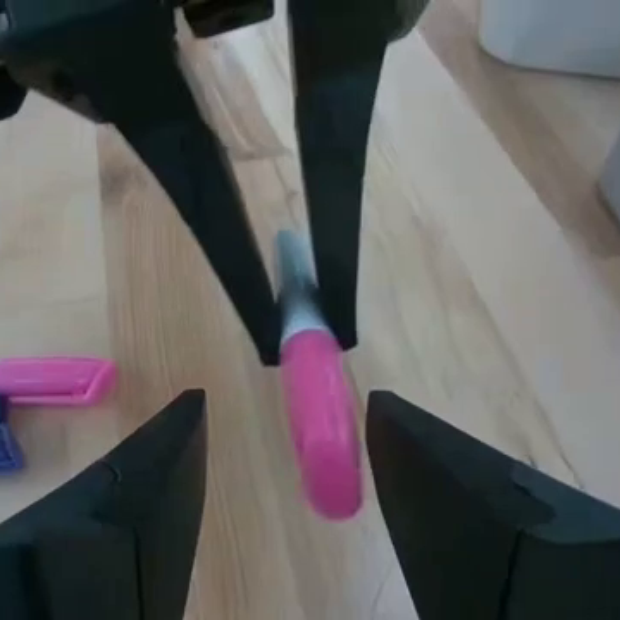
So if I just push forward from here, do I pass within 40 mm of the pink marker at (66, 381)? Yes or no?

No.

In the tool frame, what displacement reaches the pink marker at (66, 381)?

Left by 64 mm, down by 26 mm, forward by 62 mm.

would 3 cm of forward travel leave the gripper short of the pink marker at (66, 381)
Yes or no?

Yes.

